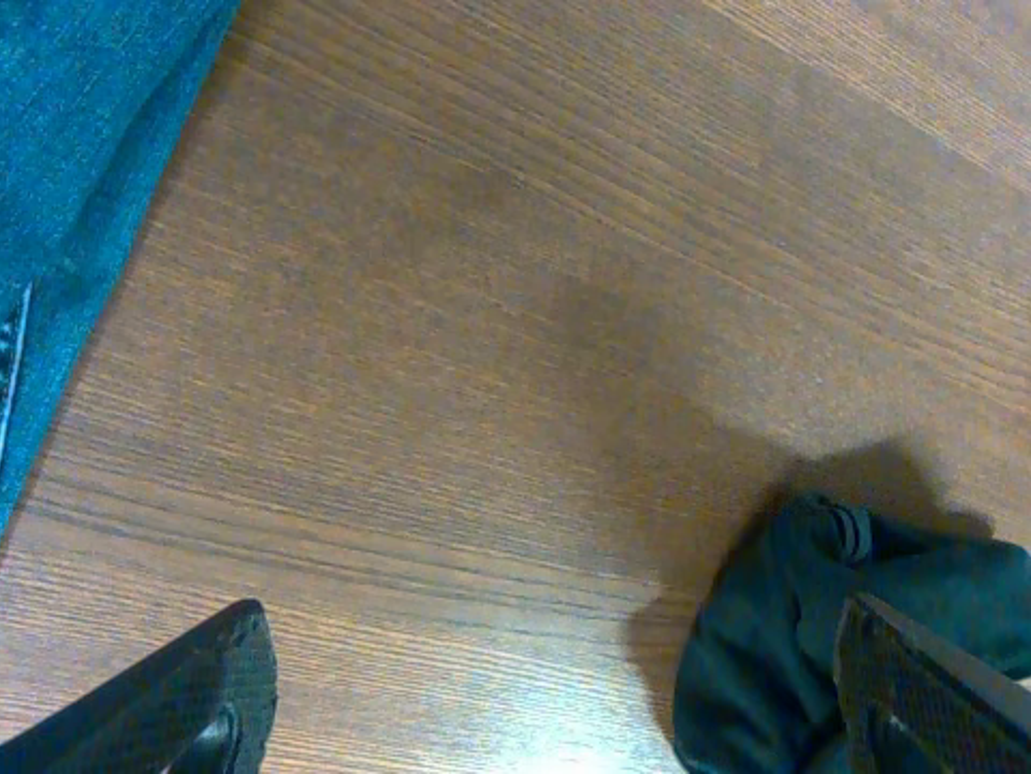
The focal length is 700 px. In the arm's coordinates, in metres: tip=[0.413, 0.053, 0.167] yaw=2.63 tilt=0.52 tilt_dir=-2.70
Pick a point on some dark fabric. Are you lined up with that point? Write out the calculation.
Dark fabric: at (757, 712)
Where the gripper would land: (409, 457)
Error right in the image ≈ 0.131 m
Error up in the image ≈ -0.100 m
Image right, in the arm's axes = (cos(yaw), sin(yaw)) = (cos(2.63), sin(2.63)) = (-0.872, 0.490)
Image up, in the arm's axes = (-sin(yaw), cos(yaw)) = (-0.490, -0.872)
Move = error right * image right + error up * image up = 0.131 * (-0.872, 0.490) + (-0.100) * (-0.490, -0.872) = (-0.065, 0.151) m
Goal = tip + move = (0.413, 0.053) + (-0.065, 0.151) = (0.348, 0.204) m
Distance to move = sqrt((-0.065)^2 + 0.151^2) = 0.164 m
Lined up (within 0.02 m)? 0.164 >= 0.02, so no
